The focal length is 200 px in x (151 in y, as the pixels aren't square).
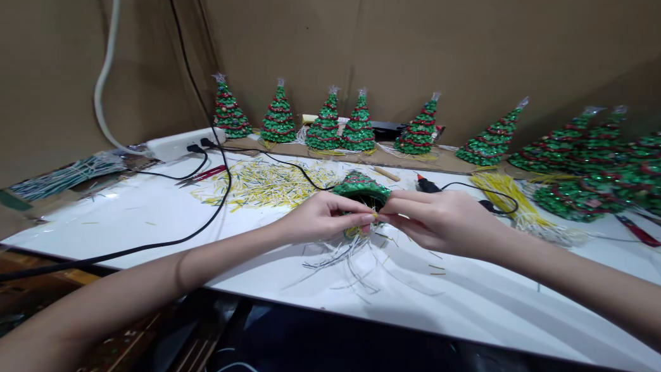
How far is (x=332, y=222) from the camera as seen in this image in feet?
0.695

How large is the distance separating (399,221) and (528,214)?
28.9 cm

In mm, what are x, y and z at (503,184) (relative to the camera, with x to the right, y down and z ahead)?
(358, -5, 428)

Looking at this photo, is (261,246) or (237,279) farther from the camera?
(237,279)

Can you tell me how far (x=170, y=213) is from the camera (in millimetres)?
305

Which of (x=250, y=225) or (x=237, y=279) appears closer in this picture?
(x=237, y=279)

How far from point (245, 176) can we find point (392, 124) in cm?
47.5

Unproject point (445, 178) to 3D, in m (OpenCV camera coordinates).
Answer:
(0.268, -0.023, 0.475)

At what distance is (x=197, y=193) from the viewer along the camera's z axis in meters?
0.351

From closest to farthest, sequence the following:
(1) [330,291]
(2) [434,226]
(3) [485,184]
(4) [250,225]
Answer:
(2) [434,226]
(1) [330,291]
(4) [250,225]
(3) [485,184]

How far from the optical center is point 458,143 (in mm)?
605

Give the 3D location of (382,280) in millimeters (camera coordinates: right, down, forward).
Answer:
(62, 153, 247)

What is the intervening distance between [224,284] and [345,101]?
1.878ft

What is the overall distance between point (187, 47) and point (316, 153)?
1.384 ft

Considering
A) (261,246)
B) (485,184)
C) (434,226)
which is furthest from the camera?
(485,184)

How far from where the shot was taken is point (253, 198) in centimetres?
35.0

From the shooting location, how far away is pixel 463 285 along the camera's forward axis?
9.98 inches

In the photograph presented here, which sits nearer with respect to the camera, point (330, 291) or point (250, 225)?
point (330, 291)

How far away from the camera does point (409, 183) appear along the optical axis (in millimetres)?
446

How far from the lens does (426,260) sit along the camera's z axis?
27.8 cm

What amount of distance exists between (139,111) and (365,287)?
21.59 inches

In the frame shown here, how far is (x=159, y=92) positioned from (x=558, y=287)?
2.208ft

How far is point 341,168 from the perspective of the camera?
18.69 inches
